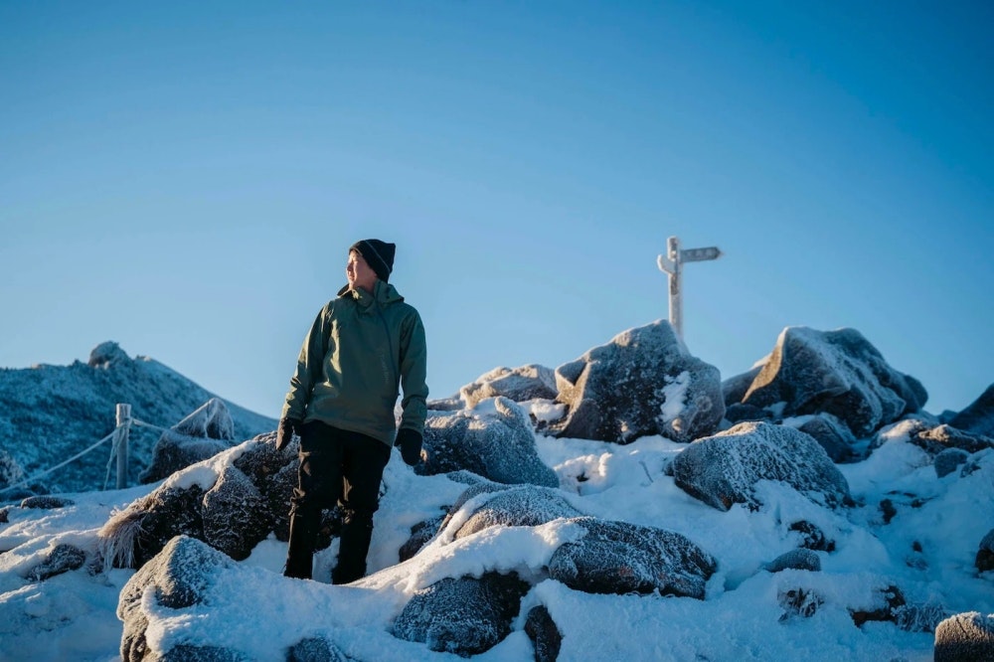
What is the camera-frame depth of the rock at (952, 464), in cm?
674.6
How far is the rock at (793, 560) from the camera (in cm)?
436.7
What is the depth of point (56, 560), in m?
5.16
